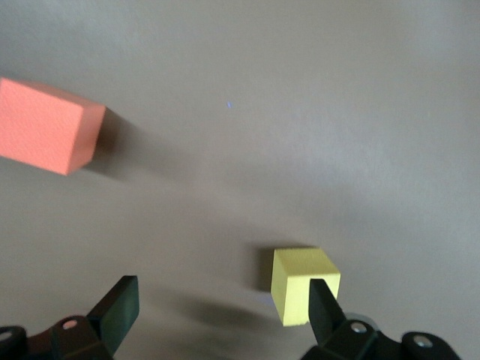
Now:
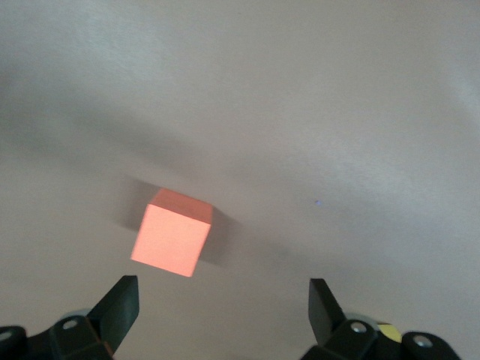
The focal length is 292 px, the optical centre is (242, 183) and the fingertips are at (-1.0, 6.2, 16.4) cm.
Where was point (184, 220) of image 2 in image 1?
[51, 100]
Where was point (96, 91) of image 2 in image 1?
out of view
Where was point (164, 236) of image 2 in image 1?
[28, 121]
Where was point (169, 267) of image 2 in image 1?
[39, 161]
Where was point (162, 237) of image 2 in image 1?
[25, 122]
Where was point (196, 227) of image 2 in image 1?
[67, 110]
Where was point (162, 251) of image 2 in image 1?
[28, 141]
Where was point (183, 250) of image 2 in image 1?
[54, 140]
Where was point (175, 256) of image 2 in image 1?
[45, 147]
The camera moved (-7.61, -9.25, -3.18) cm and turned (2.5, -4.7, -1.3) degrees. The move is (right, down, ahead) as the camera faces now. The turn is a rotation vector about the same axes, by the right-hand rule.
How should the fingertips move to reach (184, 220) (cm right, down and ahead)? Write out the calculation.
Same point in image 1: (51, 100)
Lens distortion: small
Without the rotation = (51, 100) rotated by (-2.5, 4.7, 1.3) degrees = (87, 113)
Parallax in y = 113 - 220 = -107 px
Pixels from centre = 113 - 183 = -70 px
Depth = (focal length * move down - pixels from centre * move ahead) / parallax = (292 * (-9.25) - (-70) * (-3.18)) / (-107) = (-2701 - 222.6) / (-107) = -2923.6 / (-107) = 27.3 cm
Right of the camera = (x - centre x) * depth / focal length = (184 - 242) * 27.3 / 292 = -5.4 cm
Down from the camera = (y - centre y) * depth / focal length = (220 - 183) * 27.3 / 292 = 3.5 cm
From the fingertips = (right, down, depth) - fingertips = (-5.4, 3.5, 27.3) - (-1.0, 6.2, 16.4) = (-4.4, -2.7, 10.9) cm
Between the fingers? no
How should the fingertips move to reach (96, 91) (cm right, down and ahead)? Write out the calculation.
Same point in image 1: out of view, so can't triangulate
Estimated depth: about 30.0 cm
Right of the camera: about -15.2 cm
Down from the camera: about -9.5 cm
From the fingertips = (right, down, depth) - fingertips = (-15.2, -9.5, 30.0) - (-1.0, 6.2, 16.4) = (-14.2, -15.7, 13.6) cm
Between the fingers? no
